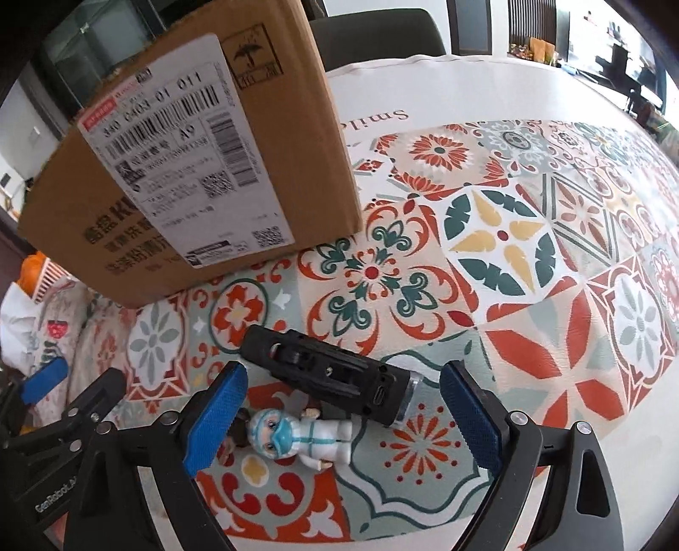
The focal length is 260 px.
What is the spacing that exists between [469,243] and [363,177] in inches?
3.93

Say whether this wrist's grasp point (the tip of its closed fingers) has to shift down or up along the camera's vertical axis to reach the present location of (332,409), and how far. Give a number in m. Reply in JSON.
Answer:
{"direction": "down", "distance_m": 0.025}

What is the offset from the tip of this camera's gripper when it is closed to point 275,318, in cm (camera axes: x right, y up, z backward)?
(-4.3, 2.0, -2.8)

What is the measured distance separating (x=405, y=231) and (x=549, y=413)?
0.470 ft

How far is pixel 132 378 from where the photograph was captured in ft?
0.54

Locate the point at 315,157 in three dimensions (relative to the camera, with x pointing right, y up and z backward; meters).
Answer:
(-0.013, 0.062, -0.109)

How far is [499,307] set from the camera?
0.13 meters

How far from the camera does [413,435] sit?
11.3cm

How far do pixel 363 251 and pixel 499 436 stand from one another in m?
0.13

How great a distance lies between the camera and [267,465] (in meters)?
0.12

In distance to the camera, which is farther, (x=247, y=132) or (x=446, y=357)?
(x=446, y=357)

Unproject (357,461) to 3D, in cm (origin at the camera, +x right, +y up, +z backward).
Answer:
(0.7, -8.6, -11.3)

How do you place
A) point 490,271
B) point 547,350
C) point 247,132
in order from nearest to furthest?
point 247,132
point 547,350
point 490,271

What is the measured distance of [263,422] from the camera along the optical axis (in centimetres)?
10.7

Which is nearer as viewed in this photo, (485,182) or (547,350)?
(547,350)

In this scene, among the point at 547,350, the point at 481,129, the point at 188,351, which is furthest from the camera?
the point at 481,129

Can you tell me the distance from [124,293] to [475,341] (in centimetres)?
26.1

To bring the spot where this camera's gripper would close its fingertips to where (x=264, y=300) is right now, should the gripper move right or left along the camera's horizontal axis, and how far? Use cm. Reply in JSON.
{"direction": "left", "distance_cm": 5.2}

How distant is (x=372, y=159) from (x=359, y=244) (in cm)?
9.3

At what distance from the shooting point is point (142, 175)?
0.291ft

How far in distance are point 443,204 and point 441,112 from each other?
152 millimetres

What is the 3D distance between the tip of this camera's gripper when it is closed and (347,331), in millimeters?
21

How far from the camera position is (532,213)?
14.9 cm

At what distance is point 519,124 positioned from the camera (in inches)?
7.76

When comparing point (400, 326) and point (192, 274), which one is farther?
point (192, 274)

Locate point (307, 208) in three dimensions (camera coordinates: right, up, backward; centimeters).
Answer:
(-1.9, 4.6, -13.7)

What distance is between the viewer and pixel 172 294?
18.5 cm
